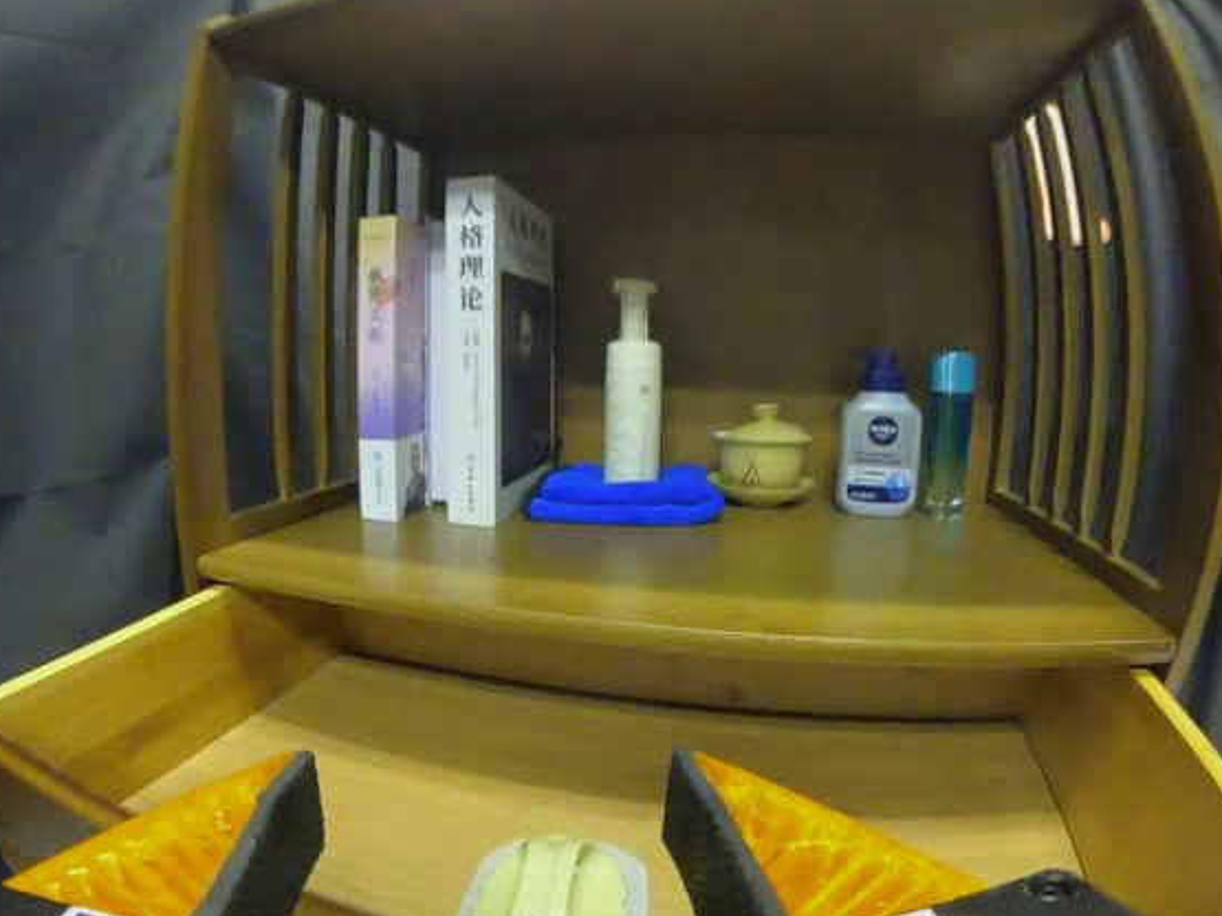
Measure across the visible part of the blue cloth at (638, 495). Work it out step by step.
Physical size ≈ 13.0 cm
Opposite edges: (533, 495), (721, 495)
Apparent size = 721 − 533 = 188 px
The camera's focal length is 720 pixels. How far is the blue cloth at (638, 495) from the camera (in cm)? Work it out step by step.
Distance = focal length × physical size / apparent size = 720 × 13.0 / 188 = 49.8 cm
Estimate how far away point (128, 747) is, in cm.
31.2
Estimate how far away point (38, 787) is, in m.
0.174
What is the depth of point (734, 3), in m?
0.316
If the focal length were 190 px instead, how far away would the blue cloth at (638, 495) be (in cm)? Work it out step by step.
Distance = focal length × physical size / apparent size = 190 × 13.0 / 188 = 13.1 cm
